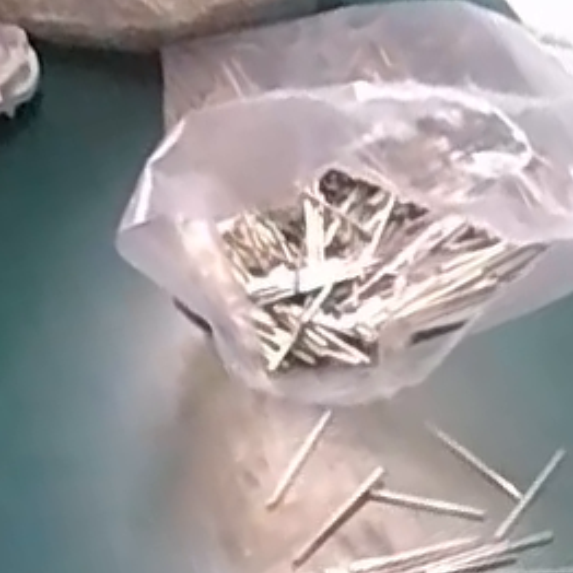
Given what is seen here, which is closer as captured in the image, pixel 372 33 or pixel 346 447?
pixel 346 447

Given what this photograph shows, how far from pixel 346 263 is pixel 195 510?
105mm

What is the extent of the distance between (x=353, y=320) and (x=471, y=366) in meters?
0.05

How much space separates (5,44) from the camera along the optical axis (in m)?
0.53

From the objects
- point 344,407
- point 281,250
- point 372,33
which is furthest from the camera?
point 372,33

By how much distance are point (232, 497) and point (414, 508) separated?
0.06 m

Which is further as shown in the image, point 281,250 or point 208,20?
point 208,20

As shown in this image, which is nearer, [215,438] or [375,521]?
[375,521]

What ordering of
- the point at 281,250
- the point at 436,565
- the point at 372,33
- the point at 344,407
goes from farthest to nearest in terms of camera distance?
the point at 372,33, the point at 281,250, the point at 344,407, the point at 436,565

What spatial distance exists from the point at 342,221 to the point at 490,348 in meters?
0.08

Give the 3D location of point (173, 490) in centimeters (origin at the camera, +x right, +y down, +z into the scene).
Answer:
(-3.9, 7.1, 43.5)

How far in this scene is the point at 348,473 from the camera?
0.40 meters

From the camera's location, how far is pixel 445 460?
0.40 meters

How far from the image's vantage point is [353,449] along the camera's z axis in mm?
410

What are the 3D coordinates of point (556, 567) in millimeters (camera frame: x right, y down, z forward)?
(82, 85, 375)

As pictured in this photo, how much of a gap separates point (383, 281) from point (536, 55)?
0.14 meters

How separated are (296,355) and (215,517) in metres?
0.06

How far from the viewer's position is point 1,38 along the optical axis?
536mm

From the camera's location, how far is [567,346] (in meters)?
0.41

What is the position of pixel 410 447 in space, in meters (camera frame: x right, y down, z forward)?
(0.041, 0.053, 0.406)

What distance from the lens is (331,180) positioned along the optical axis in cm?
46.8

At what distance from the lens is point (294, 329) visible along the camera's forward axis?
435 millimetres

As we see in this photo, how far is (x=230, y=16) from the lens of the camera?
1.733 feet
